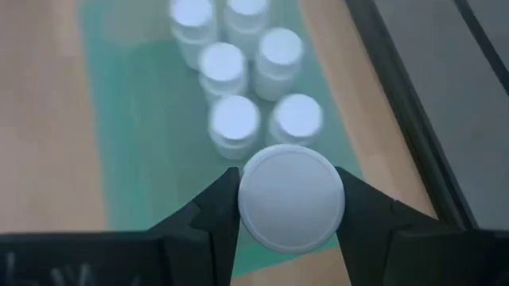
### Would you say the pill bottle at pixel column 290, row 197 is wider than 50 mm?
Nope

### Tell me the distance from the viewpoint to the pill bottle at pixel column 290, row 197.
8.3 cm

